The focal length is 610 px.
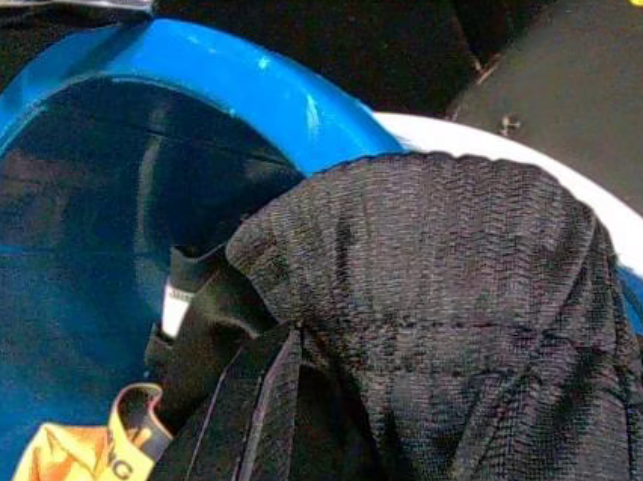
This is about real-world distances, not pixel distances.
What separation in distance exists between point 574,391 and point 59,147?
0.20 m

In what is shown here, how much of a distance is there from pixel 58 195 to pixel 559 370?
22.8 centimetres

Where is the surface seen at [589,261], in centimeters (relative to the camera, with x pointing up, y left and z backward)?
(-0.3, -3.9, -8.6)

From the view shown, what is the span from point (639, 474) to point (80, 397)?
0.31 metres

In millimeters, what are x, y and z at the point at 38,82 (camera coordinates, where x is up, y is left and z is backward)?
(51, 90, -207)

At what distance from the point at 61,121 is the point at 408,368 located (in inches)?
6.89

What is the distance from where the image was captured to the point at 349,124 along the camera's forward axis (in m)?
0.14

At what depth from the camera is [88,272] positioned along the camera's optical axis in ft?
0.99

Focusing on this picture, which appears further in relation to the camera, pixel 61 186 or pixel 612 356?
pixel 61 186

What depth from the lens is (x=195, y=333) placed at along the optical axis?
151 millimetres

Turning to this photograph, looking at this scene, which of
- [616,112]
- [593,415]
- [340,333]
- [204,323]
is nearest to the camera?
[593,415]

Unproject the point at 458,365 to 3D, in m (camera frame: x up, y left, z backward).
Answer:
(-0.017, -0.019, -0.083)

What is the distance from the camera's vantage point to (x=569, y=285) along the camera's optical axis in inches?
3.32

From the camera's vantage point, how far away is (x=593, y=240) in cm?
8.8

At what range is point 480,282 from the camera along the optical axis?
0.09 metres

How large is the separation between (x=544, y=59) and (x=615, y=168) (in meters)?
0.10

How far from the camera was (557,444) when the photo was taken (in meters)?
0.07

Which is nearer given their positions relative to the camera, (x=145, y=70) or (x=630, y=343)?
(x=630, y=343)

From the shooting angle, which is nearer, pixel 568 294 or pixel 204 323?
pixel 568 294

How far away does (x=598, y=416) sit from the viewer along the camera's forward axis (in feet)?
0.24

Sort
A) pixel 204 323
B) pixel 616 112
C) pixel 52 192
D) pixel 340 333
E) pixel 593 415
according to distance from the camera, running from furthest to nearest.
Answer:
1. pixel 616 112
2. pixel 52 192
3. pixel 204 323
4. pixel 340 333
5. pixel 593 415

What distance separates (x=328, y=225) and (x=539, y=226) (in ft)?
0.11

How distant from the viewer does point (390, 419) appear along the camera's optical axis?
0.281 ft
